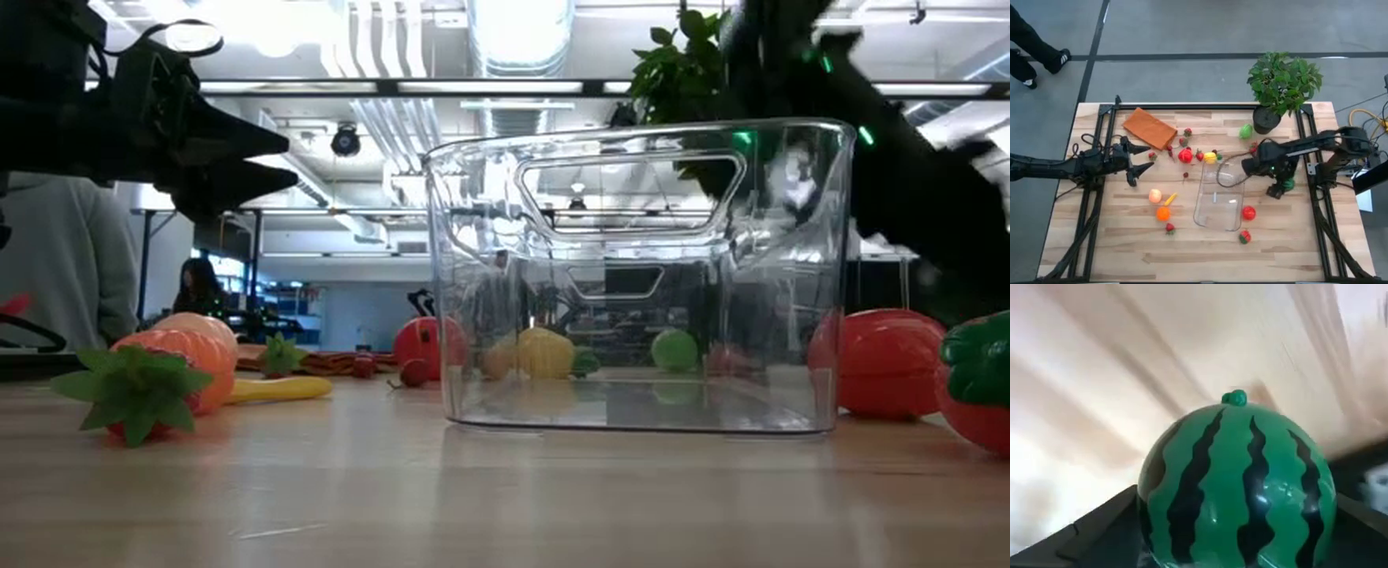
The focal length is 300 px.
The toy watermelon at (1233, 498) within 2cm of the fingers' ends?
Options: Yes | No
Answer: No
